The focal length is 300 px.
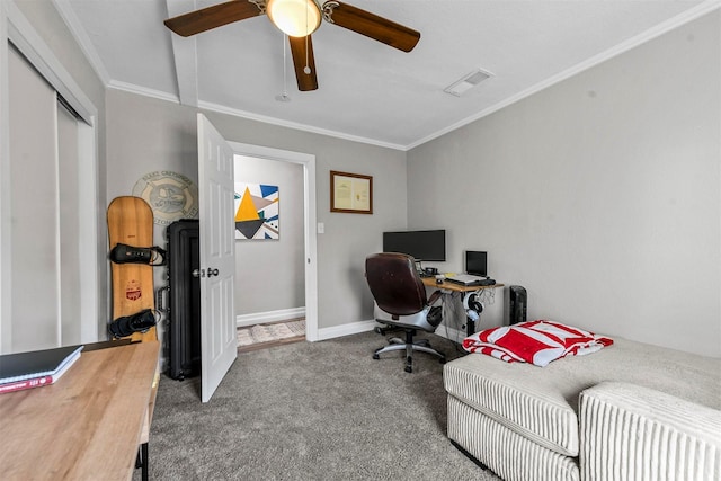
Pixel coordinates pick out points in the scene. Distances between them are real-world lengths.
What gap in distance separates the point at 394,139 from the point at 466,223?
1.37 m

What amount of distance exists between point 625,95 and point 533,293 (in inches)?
58.9

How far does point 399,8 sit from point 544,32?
910mm

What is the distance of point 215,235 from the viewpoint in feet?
7.30

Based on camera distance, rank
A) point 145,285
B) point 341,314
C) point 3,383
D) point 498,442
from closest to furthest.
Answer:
point 3,383 < point 498,442 < point 145,285 < point 341,314

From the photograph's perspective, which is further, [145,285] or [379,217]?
[379,217]

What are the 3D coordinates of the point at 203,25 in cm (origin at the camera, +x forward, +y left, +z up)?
(138, 73, 100)

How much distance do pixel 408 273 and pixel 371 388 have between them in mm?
885

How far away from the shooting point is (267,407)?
1958mm

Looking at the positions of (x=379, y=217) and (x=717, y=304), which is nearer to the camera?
(x=717, y=304)

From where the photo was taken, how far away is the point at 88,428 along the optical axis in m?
0.61

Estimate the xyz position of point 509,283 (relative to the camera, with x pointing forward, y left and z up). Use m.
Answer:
(2.65, -1.33, -0.38)

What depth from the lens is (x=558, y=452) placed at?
1153 mm

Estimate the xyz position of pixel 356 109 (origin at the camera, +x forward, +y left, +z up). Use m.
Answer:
(2.81, 0.04, 1.23)

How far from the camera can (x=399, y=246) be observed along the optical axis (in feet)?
11.6

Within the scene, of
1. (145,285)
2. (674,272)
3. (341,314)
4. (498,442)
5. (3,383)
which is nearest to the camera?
(3,383)

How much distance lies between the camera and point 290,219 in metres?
4.22

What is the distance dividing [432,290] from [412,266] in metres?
1.26

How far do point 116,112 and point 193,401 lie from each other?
2.27 meters

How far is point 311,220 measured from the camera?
3.22 m

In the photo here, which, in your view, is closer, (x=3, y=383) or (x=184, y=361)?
(x=3, y=383)

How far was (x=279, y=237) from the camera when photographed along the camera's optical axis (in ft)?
13.6

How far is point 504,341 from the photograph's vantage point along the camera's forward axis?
5.44 ft
